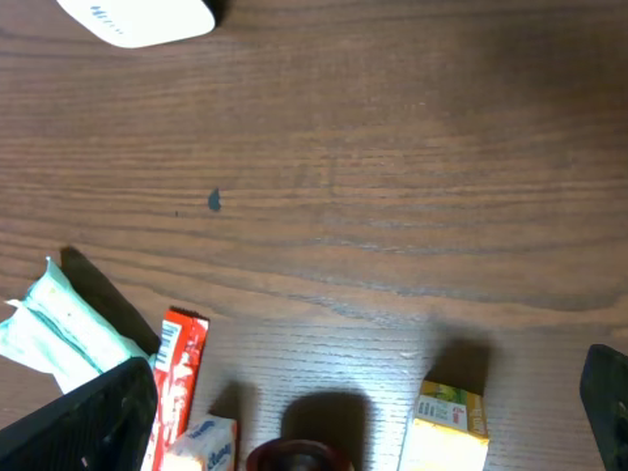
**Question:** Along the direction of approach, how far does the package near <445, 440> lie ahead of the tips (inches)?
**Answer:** Around 3.0 in.

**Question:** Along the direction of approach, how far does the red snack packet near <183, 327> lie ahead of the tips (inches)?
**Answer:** Around 6.7 in.

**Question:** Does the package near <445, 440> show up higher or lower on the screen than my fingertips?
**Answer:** Lower.

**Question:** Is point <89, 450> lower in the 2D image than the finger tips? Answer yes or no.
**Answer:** Yes.

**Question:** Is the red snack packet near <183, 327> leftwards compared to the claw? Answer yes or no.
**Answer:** Yes.

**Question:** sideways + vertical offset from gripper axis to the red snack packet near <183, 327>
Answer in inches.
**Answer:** Left by 4.9 in and down by 4.4 in.

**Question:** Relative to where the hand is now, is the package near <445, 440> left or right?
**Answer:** Right.

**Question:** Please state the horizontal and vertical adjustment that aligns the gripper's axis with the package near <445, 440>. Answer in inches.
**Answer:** Right by 1.7 in and down by 4.3 in.

